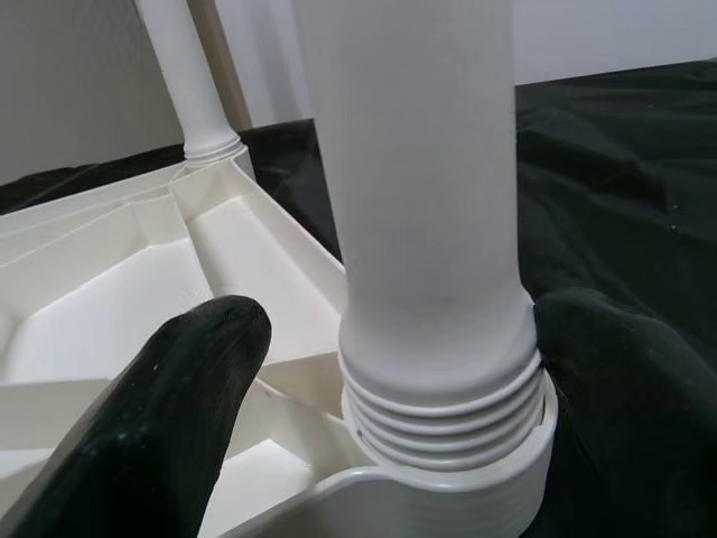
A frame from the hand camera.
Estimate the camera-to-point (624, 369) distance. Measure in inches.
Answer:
I'd say 2.7 inches.
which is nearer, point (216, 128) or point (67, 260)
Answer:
Going with point (67, 260).
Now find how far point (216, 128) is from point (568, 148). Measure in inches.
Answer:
Just about 11.1 inches.
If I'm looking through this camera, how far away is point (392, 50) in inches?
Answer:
Around 2.6 inches.
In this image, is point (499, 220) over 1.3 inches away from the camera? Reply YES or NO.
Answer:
YES
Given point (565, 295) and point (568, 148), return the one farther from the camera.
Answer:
point (568, 148)
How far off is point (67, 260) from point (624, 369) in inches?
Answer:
It's about 12.5 inches.
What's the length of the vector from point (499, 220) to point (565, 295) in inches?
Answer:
Estimated: 0.9 inches.
